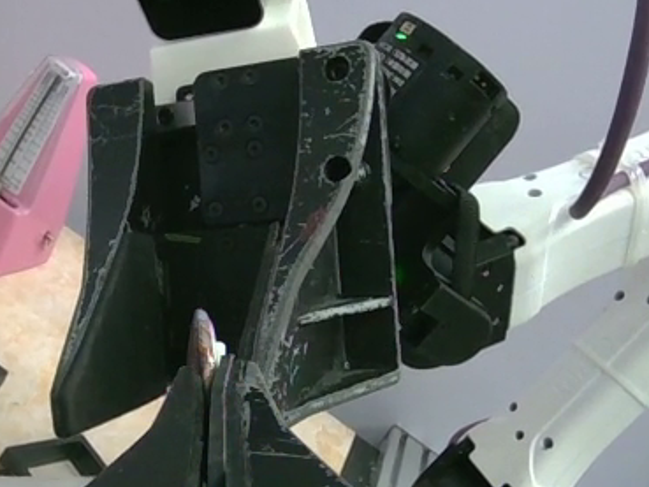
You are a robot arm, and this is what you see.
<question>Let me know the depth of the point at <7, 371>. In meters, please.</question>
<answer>0.533 meters</answer>
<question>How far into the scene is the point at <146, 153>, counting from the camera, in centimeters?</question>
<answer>23.4 centimeters</answer>
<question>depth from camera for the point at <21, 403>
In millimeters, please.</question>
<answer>546 millimeters</answer>
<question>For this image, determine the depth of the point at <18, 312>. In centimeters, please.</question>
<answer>64.7 centimeters</answer>
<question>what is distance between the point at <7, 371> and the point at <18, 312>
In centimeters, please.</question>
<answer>12.5 centimeters</answer>
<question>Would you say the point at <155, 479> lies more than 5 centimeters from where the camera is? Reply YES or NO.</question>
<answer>YES</answer>
